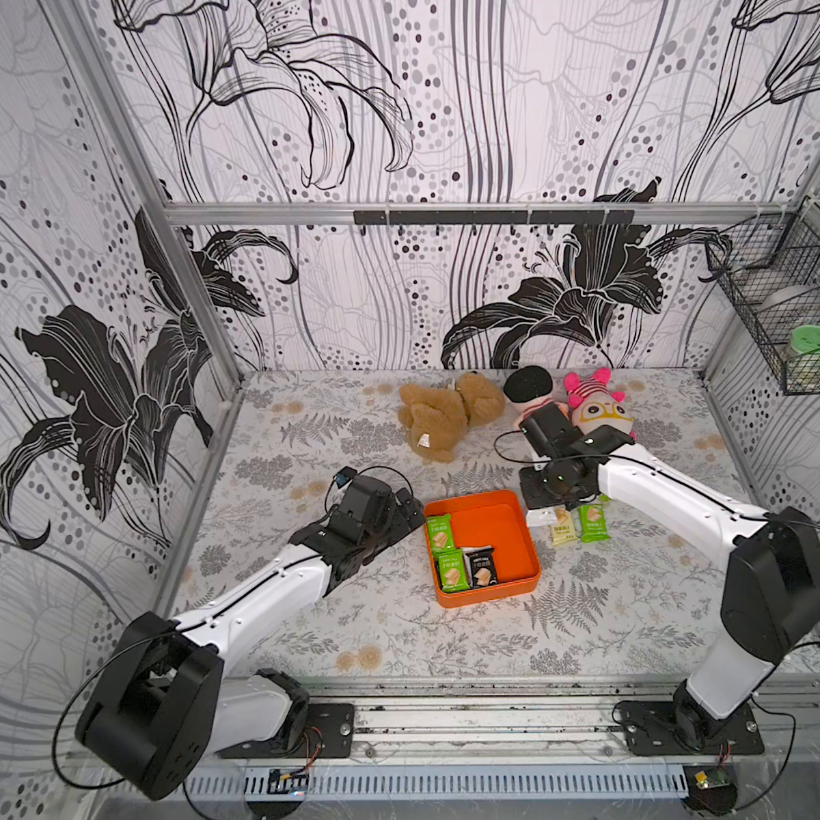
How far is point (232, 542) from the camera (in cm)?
96.3
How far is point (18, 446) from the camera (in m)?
0.652
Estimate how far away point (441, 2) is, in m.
0.719
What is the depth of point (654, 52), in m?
0.763
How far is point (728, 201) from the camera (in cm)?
94.6
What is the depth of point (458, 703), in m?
0.783
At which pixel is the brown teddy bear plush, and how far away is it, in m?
(437, 421), 1.012 m
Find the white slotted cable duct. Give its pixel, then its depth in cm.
(561, 782), 71.3 cm
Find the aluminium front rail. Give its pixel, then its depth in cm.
(475, 717), 76.9 cm
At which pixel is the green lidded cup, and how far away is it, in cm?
(808, 361), 82.9 cm
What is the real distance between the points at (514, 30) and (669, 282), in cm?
58.6
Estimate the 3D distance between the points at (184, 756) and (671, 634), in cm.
73.4
